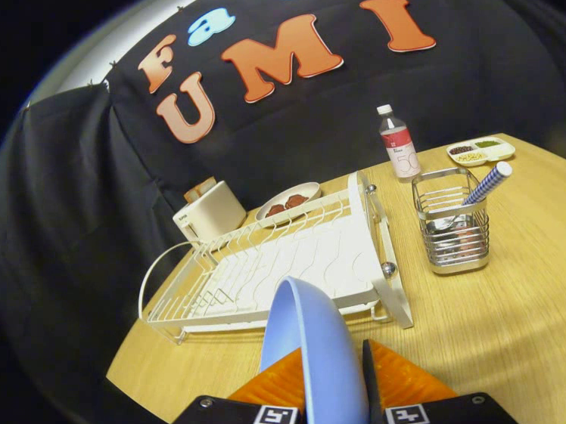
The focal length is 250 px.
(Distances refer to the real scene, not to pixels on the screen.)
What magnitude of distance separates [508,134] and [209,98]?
1.04m

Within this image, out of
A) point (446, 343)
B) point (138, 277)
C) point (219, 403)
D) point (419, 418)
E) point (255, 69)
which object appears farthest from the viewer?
point (138, 277)

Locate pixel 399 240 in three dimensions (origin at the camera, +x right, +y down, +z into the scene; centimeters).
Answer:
(16.9, 4.6, 33.3)

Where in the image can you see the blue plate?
(311, 338)

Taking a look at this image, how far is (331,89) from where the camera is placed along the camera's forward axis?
668mm

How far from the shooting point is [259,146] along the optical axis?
852 mm

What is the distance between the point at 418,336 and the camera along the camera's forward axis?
18.4 cm

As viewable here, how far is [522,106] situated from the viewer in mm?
429

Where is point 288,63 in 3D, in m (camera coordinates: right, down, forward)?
(-0.020, -0.553, 0.661)

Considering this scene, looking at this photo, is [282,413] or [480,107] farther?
[480,107]

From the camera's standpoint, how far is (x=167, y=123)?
3.020 feet

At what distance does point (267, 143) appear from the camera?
835 millimetres

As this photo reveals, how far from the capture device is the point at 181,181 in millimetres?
1058

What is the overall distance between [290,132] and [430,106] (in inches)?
17.81

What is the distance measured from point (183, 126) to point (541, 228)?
3.671 ft

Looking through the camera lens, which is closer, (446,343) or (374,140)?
(446,343)

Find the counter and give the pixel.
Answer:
(553,293)

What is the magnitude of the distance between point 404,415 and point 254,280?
398 millimetres

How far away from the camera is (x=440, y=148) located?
571mm

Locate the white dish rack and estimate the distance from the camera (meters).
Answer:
[281,264], 0.430 meters
